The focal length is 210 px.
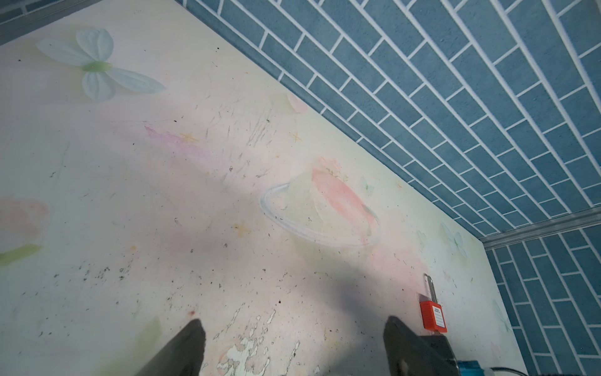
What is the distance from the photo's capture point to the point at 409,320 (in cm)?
37.9

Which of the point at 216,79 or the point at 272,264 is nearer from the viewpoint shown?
the point at 272,264

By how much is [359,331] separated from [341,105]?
0.44 meters

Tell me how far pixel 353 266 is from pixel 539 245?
29.69 inches

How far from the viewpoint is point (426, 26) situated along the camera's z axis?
0.37m

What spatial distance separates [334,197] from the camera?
0.40 metres

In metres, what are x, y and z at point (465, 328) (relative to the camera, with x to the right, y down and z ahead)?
(0.387, 0.255, 0.468)

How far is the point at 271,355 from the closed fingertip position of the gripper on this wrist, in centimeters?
17.8

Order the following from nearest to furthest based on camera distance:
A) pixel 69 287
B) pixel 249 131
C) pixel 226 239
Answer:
pixel 69 287 → pixel 226 239 → pixel 249 131

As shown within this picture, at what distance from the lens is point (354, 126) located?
54.3 centimetres

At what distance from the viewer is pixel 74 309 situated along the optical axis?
0.559 ft

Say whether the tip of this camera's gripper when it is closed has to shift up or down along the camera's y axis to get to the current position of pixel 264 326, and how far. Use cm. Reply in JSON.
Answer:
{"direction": "down", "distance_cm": 7.9}

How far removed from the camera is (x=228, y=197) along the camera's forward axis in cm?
28.3

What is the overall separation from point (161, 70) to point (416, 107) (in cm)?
50.0

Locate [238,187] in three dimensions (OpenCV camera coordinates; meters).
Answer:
(-0.076, -0.024, 0.298)

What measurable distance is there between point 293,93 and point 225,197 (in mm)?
342

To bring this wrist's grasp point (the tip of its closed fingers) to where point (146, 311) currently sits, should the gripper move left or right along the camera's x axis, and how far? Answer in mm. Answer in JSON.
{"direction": "left", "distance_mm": 134}

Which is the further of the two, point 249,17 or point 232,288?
point 249,17

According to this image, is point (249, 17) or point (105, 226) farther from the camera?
point (249, 17)

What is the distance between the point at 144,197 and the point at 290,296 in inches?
8.01

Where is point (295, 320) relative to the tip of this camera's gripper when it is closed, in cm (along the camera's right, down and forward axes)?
(0.4, 8.4, 17.2)

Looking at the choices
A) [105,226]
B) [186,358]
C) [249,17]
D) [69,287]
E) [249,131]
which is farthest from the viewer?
[249,17]

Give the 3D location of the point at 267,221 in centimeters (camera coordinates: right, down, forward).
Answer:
(-3.6, 2.2, 30.0)

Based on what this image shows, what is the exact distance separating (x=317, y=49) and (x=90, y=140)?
1.338 ft

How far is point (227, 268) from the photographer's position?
0.810 ft

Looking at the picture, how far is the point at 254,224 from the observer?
0.949ft

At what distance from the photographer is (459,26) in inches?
14.22
